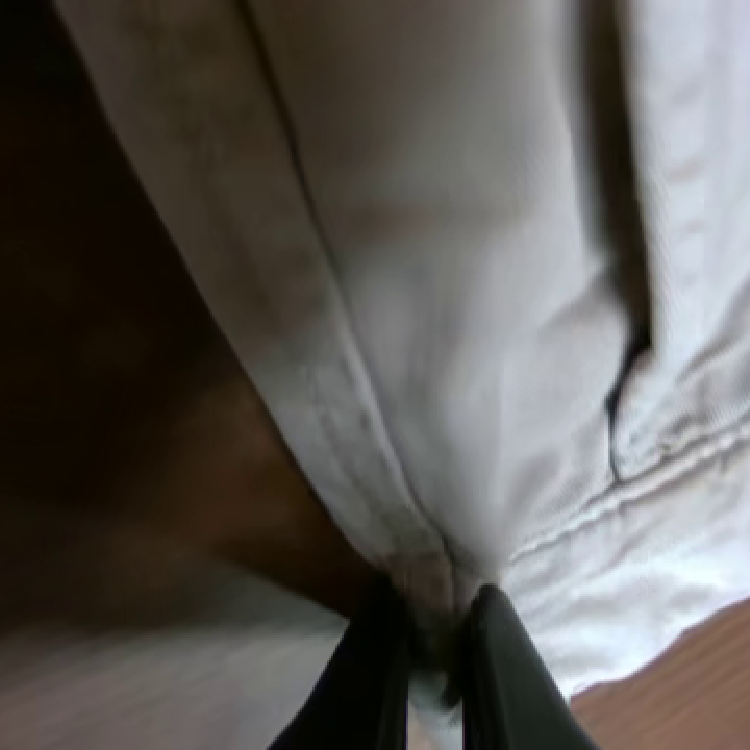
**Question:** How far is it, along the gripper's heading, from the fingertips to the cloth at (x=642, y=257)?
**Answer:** 1.6 cm

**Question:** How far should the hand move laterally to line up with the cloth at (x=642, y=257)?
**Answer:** 2.7 cm to the right

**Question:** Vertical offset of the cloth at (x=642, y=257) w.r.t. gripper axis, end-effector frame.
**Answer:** 4.7 cm up

